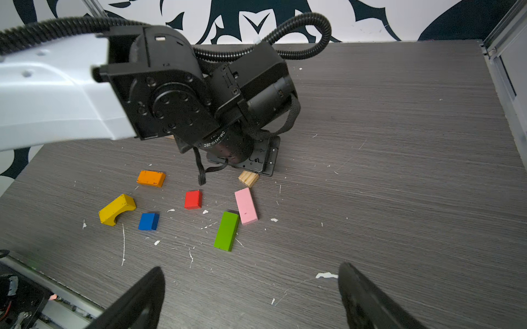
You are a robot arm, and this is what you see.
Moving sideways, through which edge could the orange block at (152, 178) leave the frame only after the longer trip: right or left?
Right
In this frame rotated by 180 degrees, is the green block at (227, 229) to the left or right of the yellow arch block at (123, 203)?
Left
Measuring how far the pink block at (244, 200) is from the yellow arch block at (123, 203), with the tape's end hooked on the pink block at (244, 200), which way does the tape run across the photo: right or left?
Left
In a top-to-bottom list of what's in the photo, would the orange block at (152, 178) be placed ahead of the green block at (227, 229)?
Yes
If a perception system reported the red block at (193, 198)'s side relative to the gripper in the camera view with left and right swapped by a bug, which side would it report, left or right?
Right
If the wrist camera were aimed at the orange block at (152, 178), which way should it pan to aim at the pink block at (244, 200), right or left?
Right
